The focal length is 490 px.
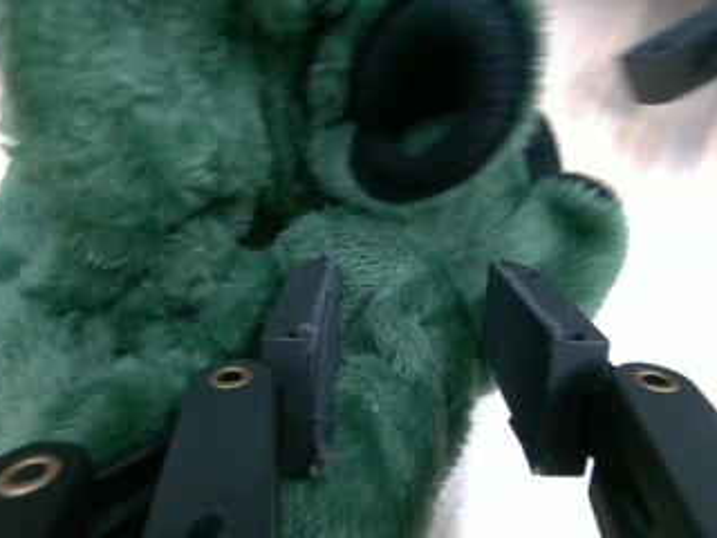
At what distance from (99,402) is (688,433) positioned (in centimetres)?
8.4

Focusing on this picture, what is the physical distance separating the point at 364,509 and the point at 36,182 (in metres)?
0.07

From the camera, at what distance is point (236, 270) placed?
0.327 ft

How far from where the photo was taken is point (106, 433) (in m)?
0.08

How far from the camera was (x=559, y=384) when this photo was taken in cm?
7.1

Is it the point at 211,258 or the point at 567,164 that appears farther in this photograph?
the point at 567,164

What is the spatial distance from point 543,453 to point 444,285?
38 millimetres

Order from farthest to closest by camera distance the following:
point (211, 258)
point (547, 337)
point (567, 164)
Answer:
point (567, 164) > point (211, 258) > point (547, 337)

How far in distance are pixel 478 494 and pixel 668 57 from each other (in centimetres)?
13.2

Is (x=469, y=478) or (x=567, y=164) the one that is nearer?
(x=469, y=478)

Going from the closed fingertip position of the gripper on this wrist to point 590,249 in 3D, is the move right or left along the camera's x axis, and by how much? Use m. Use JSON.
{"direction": "right", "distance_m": 0.036}

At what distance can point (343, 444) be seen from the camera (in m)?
0.08

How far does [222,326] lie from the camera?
93mm

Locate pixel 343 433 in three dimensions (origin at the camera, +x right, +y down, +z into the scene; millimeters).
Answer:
(-2, 27, 79)

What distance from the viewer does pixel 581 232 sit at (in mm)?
102

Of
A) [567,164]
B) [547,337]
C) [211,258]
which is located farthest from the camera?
[567,164]

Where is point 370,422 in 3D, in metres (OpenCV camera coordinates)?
(0.002, 0.025, 0.079)

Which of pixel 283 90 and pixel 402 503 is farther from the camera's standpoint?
pixel 283 90

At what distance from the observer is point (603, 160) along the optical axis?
6.44 inches

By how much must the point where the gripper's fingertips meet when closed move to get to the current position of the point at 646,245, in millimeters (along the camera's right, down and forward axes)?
(78, -15, 36)

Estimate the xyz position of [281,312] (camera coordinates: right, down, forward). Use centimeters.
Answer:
(-1.3, 0.7, 8.1)

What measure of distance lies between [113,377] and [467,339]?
6.5cm

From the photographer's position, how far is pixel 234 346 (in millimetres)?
92

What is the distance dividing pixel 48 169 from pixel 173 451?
5.1 centimetres

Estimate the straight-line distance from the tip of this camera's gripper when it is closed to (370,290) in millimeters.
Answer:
21

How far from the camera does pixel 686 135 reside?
0.17 m

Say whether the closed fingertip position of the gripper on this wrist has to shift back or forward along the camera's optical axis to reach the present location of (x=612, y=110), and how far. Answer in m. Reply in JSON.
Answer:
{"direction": "forward", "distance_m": 0.062}
